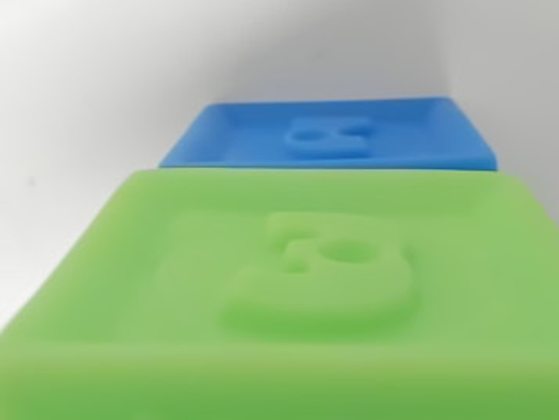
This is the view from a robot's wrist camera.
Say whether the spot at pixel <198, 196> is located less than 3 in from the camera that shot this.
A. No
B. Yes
A.

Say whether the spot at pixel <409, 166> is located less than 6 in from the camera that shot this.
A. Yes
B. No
A.

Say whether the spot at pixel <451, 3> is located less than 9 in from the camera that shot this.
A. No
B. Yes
B.

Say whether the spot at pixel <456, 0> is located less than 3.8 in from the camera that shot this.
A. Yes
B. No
B.

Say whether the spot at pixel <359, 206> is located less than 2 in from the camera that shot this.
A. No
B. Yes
A.

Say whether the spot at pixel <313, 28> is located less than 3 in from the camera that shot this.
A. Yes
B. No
B.

